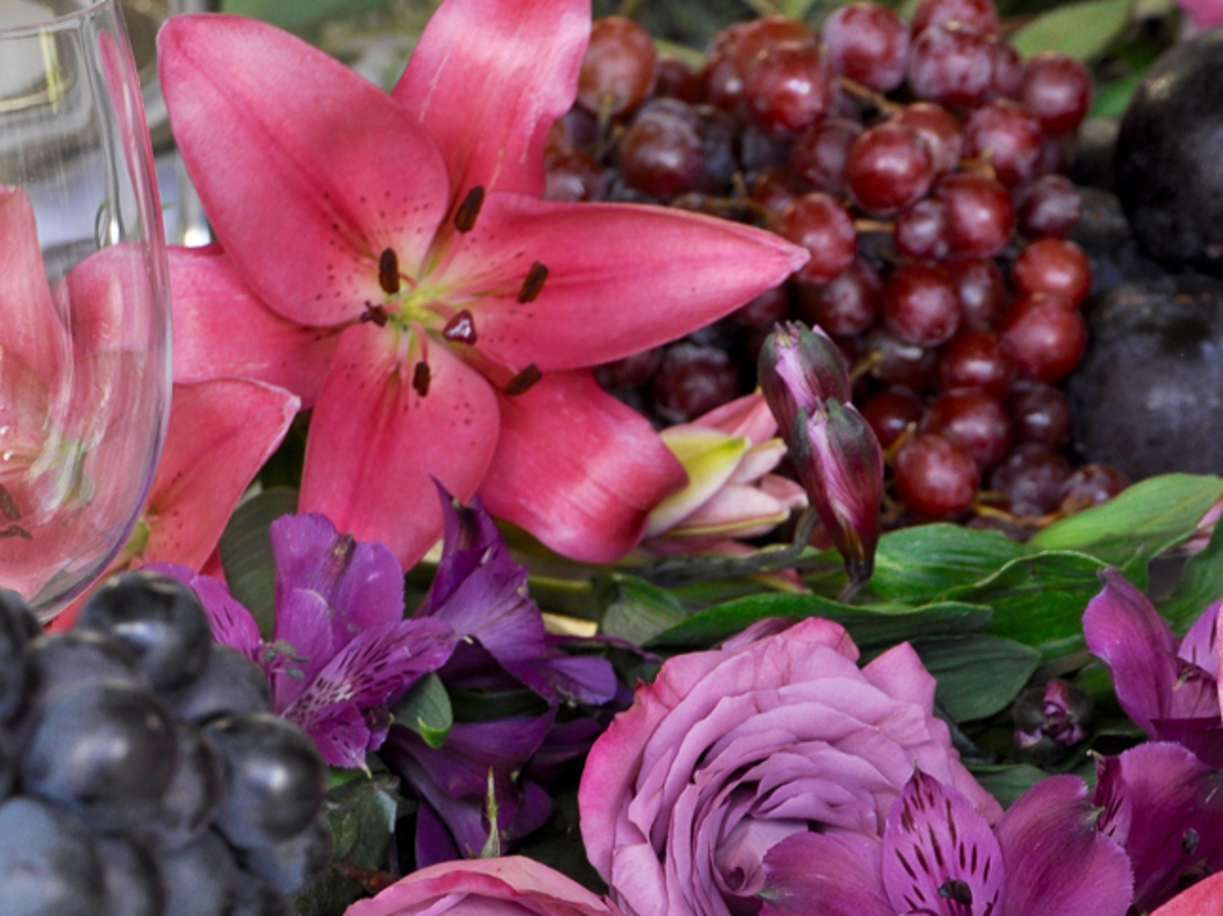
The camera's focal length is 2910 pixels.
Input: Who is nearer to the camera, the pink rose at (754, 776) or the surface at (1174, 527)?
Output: Closer: the pink rose at (754, 776)
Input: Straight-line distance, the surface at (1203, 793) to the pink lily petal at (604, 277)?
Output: It's about 17 centimetres.
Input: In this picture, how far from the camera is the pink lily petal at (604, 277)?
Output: I'd estimate 58 centimetres.
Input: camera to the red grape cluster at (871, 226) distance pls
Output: Maybe 66 centimetres.
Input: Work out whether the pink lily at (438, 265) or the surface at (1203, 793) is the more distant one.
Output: The pink lily at (438, 265) is more distant.
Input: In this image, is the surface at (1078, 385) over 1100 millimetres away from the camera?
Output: nope
